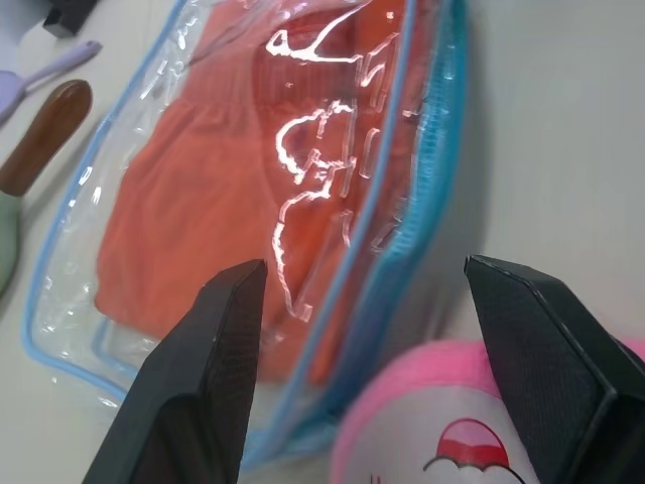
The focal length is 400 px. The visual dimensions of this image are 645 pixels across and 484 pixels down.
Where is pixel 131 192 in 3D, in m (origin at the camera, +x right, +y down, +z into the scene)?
(-0.093, -0.025, 0.193)

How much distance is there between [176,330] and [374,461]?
60 mm

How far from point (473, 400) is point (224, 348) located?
0.193 ft

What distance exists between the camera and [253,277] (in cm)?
9.1

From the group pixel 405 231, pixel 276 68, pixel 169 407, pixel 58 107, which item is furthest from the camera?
pixel 58 107

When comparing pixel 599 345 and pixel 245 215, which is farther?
pixel 245 215

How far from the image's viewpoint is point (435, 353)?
103 mm

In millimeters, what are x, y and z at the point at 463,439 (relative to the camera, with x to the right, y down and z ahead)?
(31, 43, 87)

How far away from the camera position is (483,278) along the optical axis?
3.67 inches

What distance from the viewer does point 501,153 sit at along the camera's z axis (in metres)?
0.15

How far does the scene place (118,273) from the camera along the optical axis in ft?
0.60

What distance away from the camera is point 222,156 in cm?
17.0

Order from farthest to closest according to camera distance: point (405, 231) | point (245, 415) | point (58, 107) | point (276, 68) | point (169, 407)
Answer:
point (58, 107) → point (276, 68) → point (405, 231) → point (245, 415) → point (169, 407)

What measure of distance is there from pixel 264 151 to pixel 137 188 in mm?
76

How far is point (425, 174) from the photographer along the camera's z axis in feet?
0.41

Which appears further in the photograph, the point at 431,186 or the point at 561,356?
the point at 431,186

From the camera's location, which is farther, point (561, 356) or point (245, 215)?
point (245, 215)

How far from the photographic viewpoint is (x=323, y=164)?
0.14 metres

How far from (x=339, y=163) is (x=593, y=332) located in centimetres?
9.1

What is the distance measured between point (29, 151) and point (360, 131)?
31.1 cm

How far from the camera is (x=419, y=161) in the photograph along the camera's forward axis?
4.95 inches

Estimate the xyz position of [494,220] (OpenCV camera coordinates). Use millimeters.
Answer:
(62, -9, 143)

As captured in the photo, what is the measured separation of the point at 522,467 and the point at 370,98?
11.6 cm
